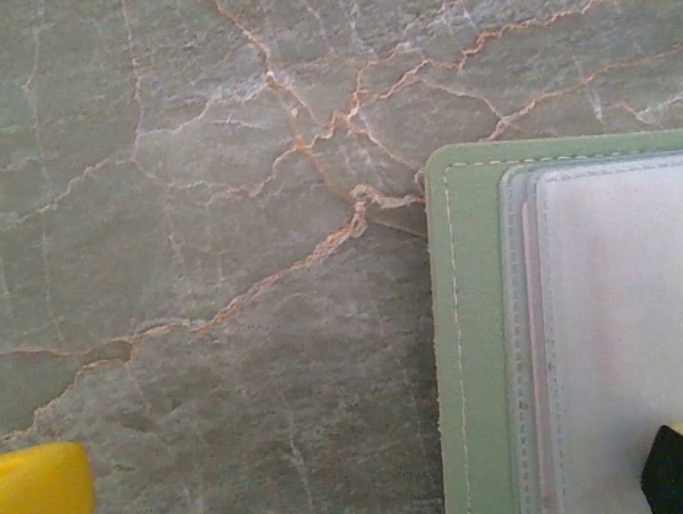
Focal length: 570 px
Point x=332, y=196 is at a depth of 4.3 in.
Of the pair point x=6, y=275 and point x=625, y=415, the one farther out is point x=6, y=275.
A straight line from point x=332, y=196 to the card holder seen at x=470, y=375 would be 1.6 in long.
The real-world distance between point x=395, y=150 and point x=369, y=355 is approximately 1.5 in.
